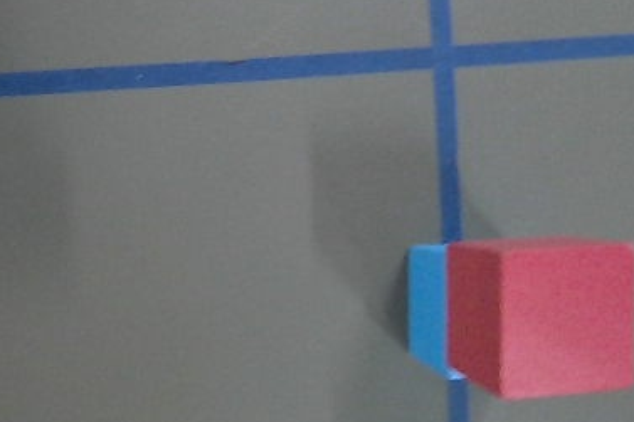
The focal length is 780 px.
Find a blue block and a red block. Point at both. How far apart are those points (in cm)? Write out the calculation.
Blue block: at (427, 259), depth ≈ 33.6 cm
Red block: at (540, 306), depth ≈ 27.4 cm
Gap in the image plane ≈ 3.0 cm
Depth gap = 33.6 − 27.4 = 6.2 cm
Straight-line distance = √(gap in the image plane² + depth gap²) = √(3.0² + 6.2²) = 6.9 cm
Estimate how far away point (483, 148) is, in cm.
36.2
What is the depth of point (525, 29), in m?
0.362
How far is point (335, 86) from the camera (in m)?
0.352
